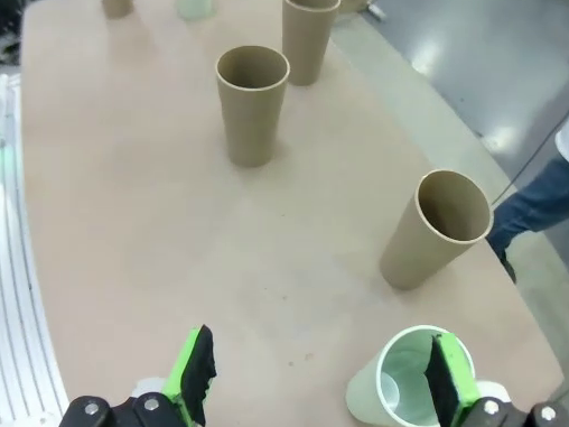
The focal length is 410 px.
Estimate the distance from the camera to the surface at (404, 20). Answer in cm. 238.6 centimeters
Estimate depth: the surface at (119, 201). Answer in cm. 53.5 centimeters
What depth would a depth sensor at the camera report for the surface at (474, 229) (cm)? 40.1 centimeters
